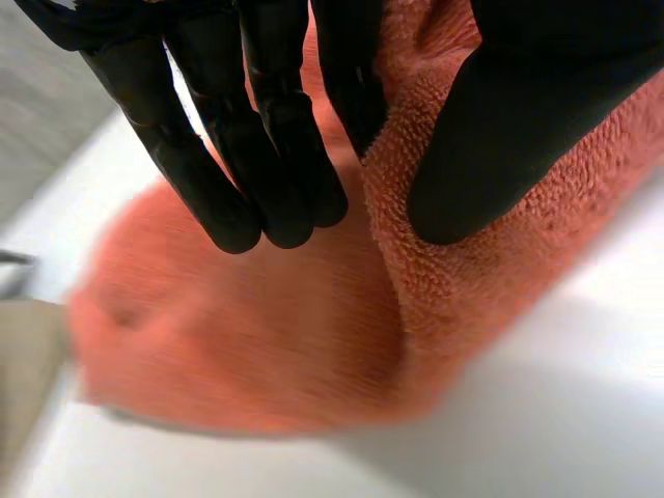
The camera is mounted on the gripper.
**Report the depth value at the point at (31,333).**
0.234 m from the camera.

**Depth estimate for the point at (77,88), please.**
It's about 0.541 m away.

**Estimate the real-world distance between the point at (99,436) and the point at (26,28).**
My estimate is 0.539 m.

**What is the distance between the point at (31,333) and the point at (30,223), measured point to point?**
Approximately 0.296 m.

**What depth does the camera see the point at (99,436) at?**
Roughly 0.192 m.

**camera to the point at (26,28) distance pls**
It's 0.494 m away.

